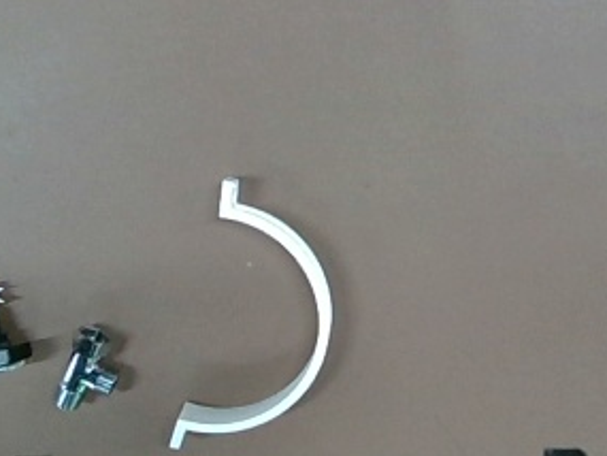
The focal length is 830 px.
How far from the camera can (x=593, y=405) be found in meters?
0.587

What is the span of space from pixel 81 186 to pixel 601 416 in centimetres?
40.5

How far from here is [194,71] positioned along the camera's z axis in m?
0.574

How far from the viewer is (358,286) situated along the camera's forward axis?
23.17 inches

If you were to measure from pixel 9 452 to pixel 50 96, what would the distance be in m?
0.265

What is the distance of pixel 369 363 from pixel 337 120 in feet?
0.573

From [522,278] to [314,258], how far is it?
0.147 metres

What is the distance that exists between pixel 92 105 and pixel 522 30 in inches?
11.95

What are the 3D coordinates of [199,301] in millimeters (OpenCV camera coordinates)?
(-74, 51, 602)

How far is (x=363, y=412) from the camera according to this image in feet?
1.984

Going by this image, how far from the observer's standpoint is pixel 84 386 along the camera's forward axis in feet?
1.994

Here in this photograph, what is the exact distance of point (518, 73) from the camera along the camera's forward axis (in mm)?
551

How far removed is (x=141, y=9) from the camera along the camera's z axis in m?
0.570

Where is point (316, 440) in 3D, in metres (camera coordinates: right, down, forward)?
(0.010, 0.152, 0.612)

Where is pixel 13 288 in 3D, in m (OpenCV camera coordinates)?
(-0.208, 0.042, 0.614)

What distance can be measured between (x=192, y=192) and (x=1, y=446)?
240 mm

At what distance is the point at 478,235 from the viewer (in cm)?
57.4

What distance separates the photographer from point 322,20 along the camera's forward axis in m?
0.558
